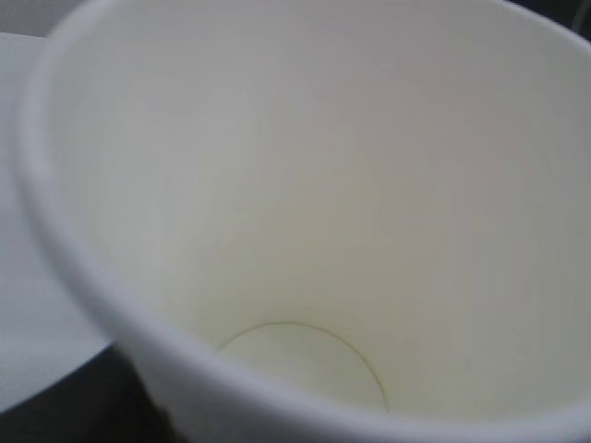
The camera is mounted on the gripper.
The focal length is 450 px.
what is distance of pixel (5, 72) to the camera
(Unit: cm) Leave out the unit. 40.5
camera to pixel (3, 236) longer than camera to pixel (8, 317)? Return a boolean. true
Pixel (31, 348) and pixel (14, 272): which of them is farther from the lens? pixel (14, 272)
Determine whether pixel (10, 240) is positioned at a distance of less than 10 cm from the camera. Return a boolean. false
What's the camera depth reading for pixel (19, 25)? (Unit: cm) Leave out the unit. 46.8
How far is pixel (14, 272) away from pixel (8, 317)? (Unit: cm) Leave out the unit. 2.9
